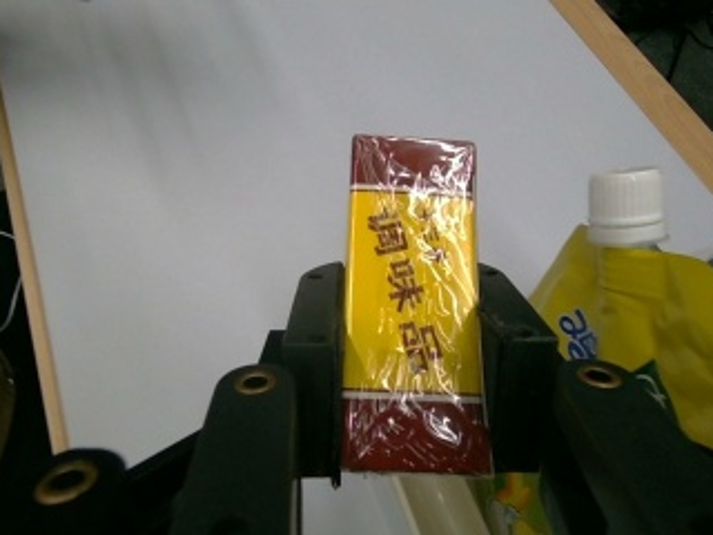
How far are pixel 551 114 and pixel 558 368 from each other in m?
0.408

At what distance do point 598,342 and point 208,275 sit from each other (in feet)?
0.825

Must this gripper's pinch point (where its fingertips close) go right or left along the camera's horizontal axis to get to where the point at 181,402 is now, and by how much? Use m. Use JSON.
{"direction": "left", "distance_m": 0.116}

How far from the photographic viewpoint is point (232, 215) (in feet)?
1.165

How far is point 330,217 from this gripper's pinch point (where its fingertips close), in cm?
25.5

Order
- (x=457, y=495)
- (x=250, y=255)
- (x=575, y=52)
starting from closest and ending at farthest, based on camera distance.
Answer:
(x=457, y=495)
(x=250, y=255)
(x=575, y=52)

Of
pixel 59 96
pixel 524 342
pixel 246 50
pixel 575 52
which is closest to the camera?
pixel 524 342

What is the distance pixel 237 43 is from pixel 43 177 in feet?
0.643

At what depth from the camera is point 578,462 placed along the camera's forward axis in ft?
0.207

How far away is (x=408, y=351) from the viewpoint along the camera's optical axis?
8.9 cm

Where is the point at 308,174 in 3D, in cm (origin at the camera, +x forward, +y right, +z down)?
(37.6, -3.7, -7.2)

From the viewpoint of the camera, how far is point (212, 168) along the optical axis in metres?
0.371

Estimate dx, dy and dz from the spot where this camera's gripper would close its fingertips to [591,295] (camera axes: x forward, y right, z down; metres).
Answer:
(0.060, 0.075, 0.003)

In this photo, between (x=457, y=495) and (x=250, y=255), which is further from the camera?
(x=250, y=255)

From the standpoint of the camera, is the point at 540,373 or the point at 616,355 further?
the point at 616,355

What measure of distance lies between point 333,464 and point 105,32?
467mm

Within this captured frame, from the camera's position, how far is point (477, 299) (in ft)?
0.302

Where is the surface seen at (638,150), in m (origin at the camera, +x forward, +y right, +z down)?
(0.417, 0.244, -0.102)

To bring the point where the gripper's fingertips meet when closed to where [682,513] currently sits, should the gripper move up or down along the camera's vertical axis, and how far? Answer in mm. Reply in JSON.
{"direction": "down", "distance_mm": 18}

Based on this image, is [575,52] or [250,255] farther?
[575,52]

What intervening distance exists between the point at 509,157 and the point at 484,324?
0.347 meters

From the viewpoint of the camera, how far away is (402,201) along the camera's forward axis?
0.330 feet

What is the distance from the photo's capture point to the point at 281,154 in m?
0.382

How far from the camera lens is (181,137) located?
381mm

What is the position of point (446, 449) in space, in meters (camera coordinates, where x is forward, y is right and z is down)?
(0.082, 0.015, 0.031)

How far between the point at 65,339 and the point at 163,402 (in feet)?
0.252

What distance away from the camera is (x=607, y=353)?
157mm
